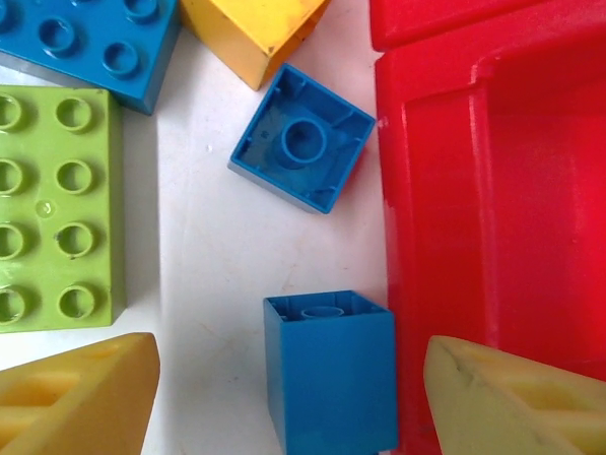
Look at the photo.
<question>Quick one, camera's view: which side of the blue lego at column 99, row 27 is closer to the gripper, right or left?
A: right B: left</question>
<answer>A: right</answer>
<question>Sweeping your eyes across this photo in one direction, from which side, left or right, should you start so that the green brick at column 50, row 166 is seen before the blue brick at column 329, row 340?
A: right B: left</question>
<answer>B: left</answer>
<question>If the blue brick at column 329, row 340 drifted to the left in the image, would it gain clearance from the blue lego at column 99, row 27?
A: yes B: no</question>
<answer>B: no</answer>
